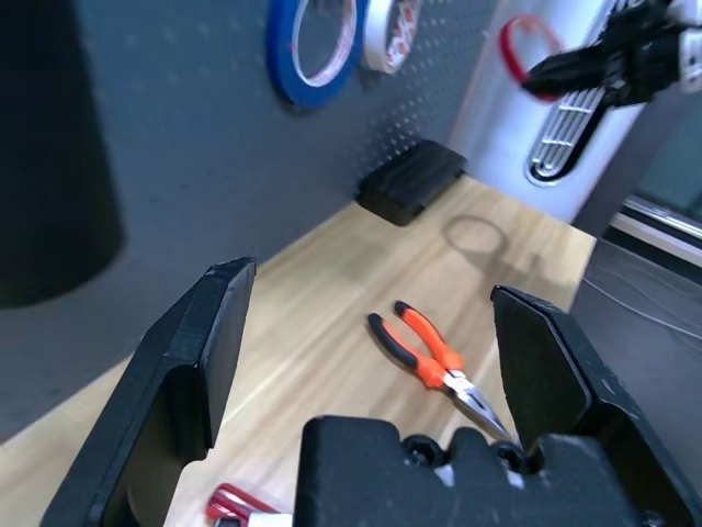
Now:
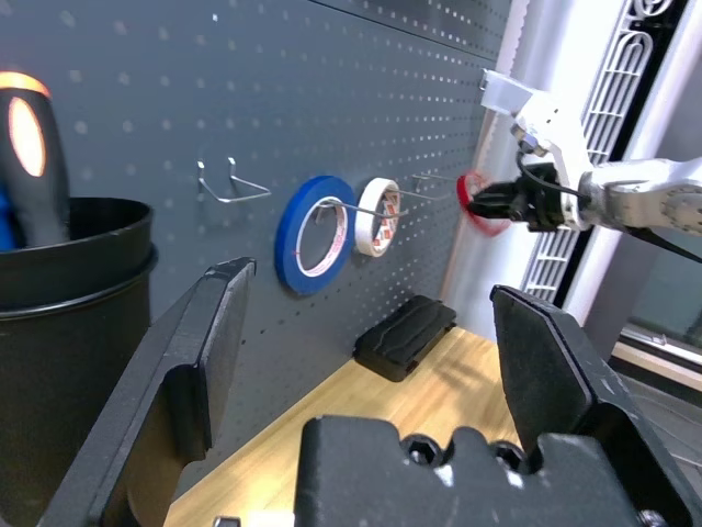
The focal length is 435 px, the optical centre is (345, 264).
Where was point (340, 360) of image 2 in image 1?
[342, 200]
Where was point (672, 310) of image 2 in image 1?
[681, 182]
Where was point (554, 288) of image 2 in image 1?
[571, 144]
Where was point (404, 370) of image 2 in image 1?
[410, 214]
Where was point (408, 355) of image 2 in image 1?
[415, 199]
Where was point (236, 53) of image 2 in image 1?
out of view
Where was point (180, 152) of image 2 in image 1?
out of view
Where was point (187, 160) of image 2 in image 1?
out of view
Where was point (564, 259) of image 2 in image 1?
[588, 111]
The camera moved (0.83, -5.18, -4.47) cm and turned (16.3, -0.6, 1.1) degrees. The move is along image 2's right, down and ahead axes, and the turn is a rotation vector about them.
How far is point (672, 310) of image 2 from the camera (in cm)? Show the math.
Same point in image 1: (681, 182)
Lens distortion: too large to triangulate
Depth by eye ~ 179.9 cm
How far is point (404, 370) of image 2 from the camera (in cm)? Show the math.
Same point in image 1: (410, 214)
Lens distortion: small
Corrected for the turn = (410, 214) rotated by (-16.3, 0.6, -1.1) degrees = (415, 337)
Disparity in y = 337 - 370 = -33 px
Pixels from centre = 337 - 264 = 73 px
Depth = (focal length * move down - pixels from centre * move ahead) / disparity = (435 * (-5.18) - 73 * (-4.47)) / (-33) = (-2253.3 - (-326.31)) / (-33) = -1926.99 / (-33) = 58.4 cm
